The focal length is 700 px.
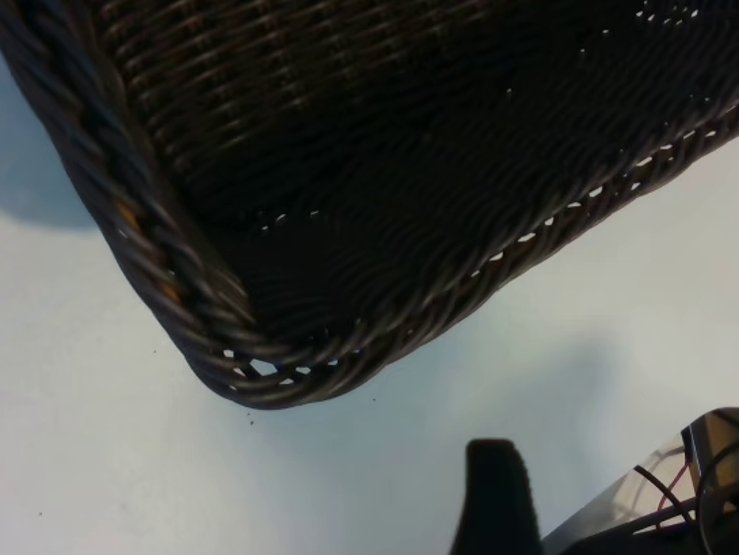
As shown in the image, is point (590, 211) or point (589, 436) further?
point (589, 436)

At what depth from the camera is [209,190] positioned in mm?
200

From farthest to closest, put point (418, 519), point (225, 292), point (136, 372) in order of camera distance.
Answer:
point (418, 519) > point (136, 372) > point (225, 292)

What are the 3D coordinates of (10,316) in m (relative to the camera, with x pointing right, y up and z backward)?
(-0.095, -0.010, -0.187)

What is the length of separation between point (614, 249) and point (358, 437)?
0.456ft

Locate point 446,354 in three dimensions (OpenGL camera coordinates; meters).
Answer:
(0.030, -0.030, -0.271)

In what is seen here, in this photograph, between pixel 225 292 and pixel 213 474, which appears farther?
pixel 213 474

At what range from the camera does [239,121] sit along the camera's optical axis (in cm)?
19.9

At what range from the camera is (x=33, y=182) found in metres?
0.182

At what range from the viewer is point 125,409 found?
0.692 ft

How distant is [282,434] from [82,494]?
0.064 metres

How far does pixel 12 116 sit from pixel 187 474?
0.119 m

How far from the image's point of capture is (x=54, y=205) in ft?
0.611

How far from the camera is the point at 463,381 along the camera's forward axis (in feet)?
0.917

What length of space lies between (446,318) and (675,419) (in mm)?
247

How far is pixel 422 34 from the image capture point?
0.724ft

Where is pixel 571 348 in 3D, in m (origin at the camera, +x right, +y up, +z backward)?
(0.088, -0.031, -0.308)

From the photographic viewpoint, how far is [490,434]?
294 mm

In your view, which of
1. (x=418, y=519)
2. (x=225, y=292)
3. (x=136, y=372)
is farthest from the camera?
(x=418, y=519)

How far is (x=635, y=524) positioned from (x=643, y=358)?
10.3cm

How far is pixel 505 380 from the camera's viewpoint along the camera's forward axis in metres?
0.291

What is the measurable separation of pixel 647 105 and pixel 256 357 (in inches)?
5.20

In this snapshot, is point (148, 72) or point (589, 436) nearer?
point (148, 72)
